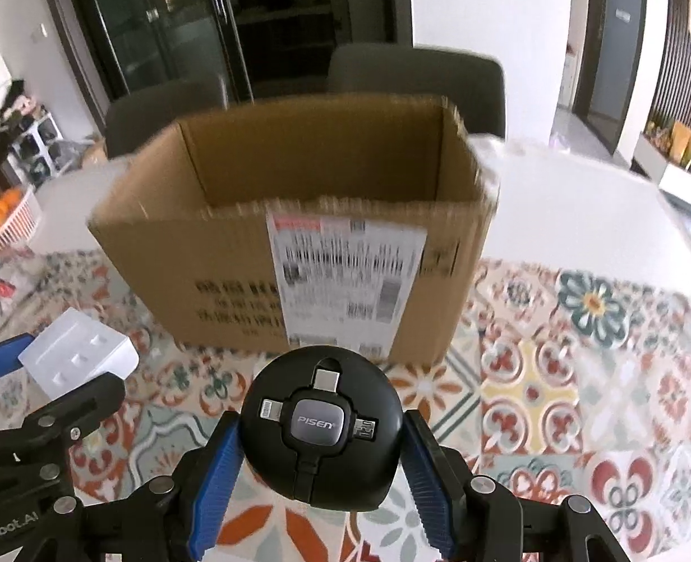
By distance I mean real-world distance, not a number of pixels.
Going straight from the spot at pixel (x=509, y=423) to the spot at pixel (x=244, y=217) covers 23.1 centimetres.
Of the pair the spot at pixel (x=61, y=265) and the spot at pixel (x=509, y=423), the one farther out is the spot at pixel (x=61, y=265).
The vector from the spot at pixel (x=308, y=475) to the spot at pixel (x=218, y=158) has a length of 29.0 centimetres.
